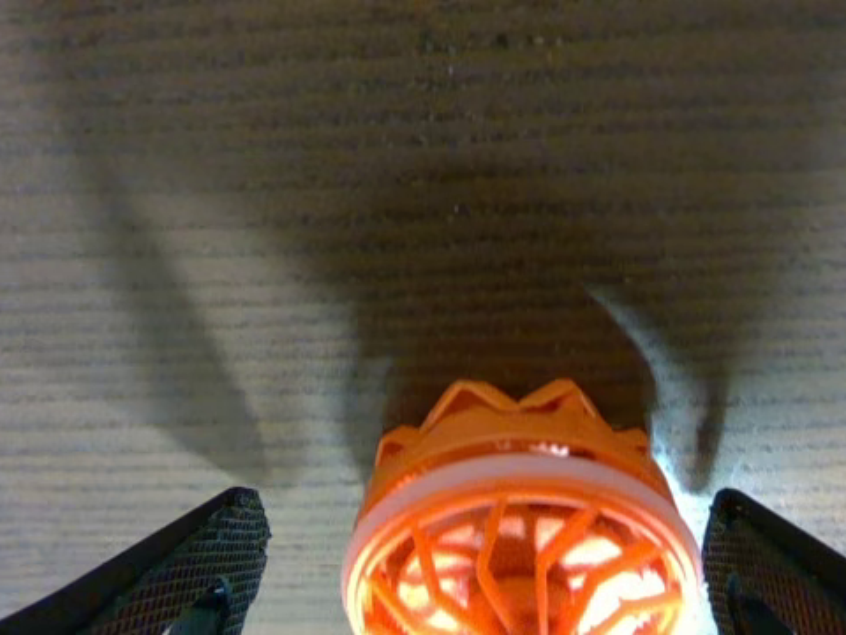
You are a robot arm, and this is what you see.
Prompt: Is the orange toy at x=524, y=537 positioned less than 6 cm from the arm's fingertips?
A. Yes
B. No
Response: A

